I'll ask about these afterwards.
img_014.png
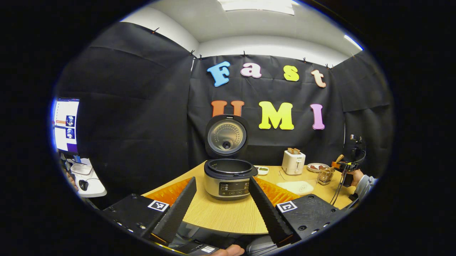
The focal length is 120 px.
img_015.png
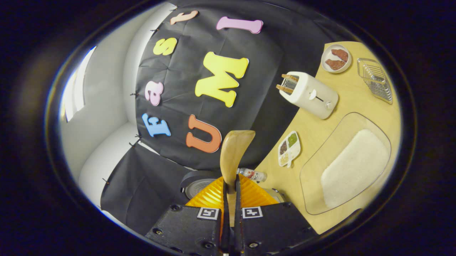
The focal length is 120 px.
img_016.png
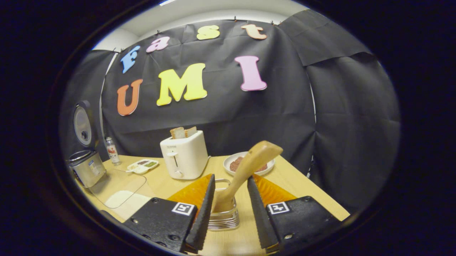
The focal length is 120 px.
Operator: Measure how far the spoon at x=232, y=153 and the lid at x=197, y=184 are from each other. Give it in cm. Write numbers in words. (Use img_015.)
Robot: thirty-two centimetres
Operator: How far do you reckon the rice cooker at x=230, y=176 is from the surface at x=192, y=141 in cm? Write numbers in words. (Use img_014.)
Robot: seventy-nine centimetres
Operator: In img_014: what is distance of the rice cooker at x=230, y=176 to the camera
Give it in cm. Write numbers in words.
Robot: thirty-eight centimetres
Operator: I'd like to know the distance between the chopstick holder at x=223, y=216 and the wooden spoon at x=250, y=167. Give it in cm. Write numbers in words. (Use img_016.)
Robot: nine centimetres
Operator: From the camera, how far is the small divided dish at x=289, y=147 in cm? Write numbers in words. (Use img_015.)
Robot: fifty-three centimetres
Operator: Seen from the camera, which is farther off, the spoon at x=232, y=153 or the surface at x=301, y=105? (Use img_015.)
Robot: the surface at x=301, y=105
